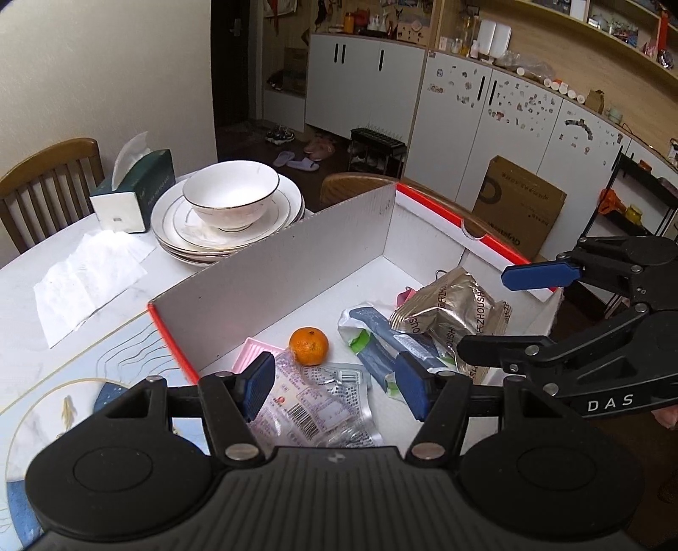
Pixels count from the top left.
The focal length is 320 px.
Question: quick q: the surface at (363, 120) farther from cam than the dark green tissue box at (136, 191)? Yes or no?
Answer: yes

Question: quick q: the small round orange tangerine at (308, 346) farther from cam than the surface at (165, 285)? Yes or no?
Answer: no

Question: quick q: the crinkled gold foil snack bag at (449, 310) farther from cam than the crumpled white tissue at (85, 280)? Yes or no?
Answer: no

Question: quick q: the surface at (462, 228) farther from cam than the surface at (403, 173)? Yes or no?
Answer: no

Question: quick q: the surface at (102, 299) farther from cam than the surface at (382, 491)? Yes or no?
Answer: yes

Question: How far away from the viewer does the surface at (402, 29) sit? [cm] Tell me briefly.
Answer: Approximately 159.3 cm.

